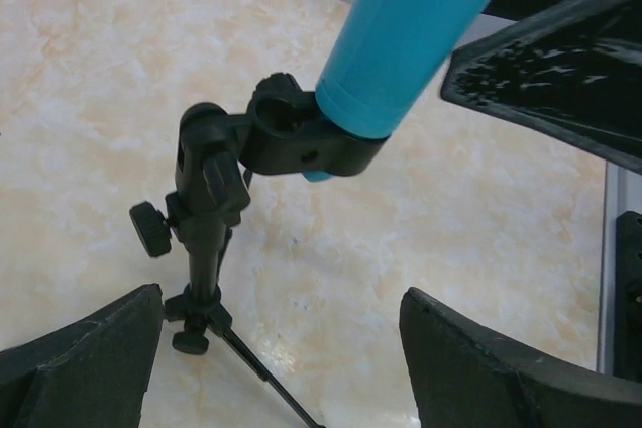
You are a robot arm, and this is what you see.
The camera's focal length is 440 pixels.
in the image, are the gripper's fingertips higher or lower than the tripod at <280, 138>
Lower.
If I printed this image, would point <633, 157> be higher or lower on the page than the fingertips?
Higher.
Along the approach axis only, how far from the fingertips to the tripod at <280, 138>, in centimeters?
3.3cm.
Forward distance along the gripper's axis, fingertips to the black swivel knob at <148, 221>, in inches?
1.2in.
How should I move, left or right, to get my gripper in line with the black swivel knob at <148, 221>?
Left.
